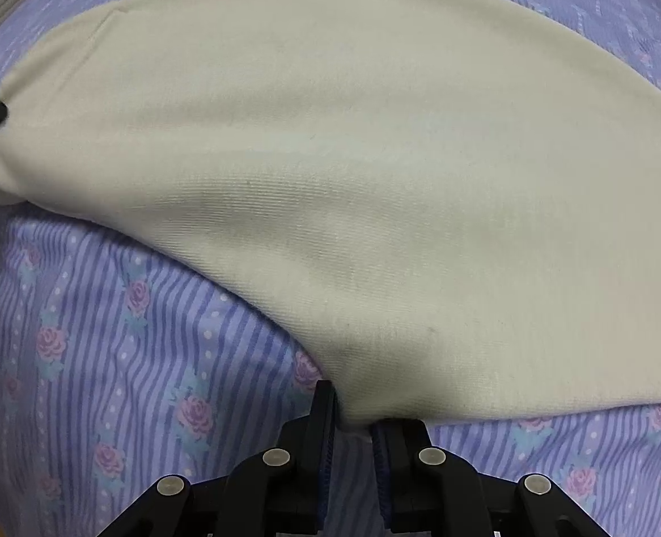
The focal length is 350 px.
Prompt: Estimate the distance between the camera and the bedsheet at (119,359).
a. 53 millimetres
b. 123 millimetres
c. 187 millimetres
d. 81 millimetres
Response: b

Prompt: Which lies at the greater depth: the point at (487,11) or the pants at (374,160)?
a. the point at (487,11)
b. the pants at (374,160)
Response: a

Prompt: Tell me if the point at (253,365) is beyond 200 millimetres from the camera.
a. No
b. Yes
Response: a

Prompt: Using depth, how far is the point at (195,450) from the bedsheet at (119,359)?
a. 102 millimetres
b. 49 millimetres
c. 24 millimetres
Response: b

